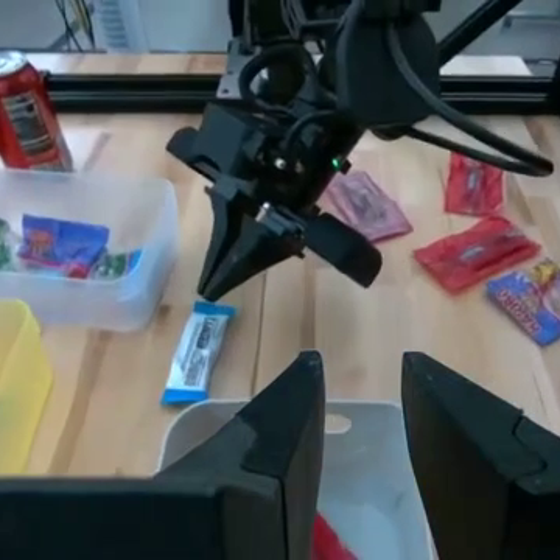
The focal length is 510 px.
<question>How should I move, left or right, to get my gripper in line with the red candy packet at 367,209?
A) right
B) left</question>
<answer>A</answer>
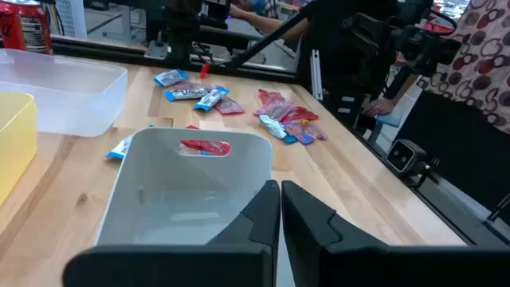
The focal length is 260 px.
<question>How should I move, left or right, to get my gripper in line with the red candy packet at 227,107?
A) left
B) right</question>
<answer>A</answer>
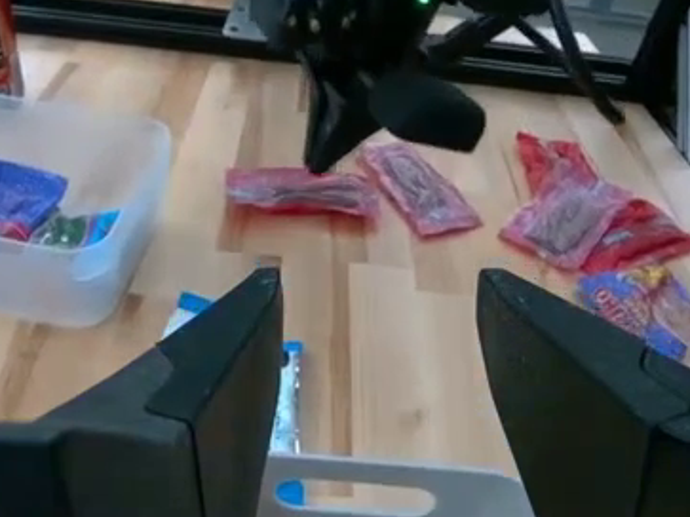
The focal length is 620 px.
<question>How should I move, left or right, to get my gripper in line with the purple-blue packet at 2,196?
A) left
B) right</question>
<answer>A</answer>
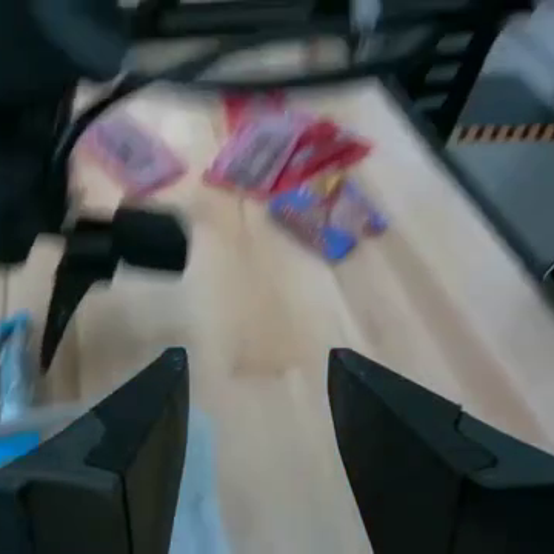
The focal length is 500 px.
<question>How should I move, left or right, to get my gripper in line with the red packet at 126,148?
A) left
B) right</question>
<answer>A</answer>
